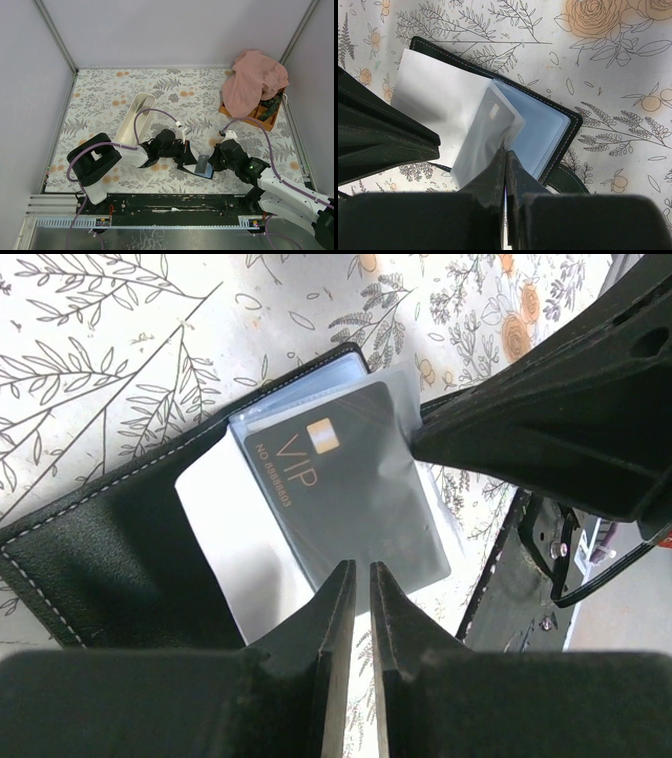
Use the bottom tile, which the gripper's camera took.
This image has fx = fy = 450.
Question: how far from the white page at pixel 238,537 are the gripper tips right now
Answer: 4.7 cm

